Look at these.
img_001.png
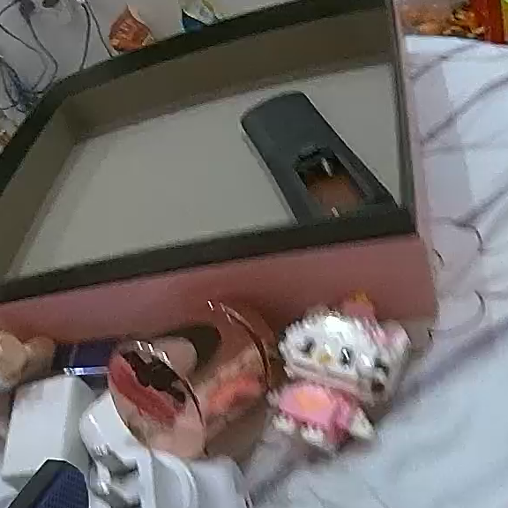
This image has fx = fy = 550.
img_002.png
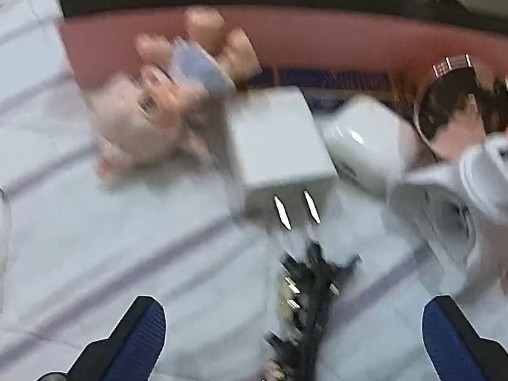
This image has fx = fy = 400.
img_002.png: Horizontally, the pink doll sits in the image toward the left.
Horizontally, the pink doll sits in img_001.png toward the right.
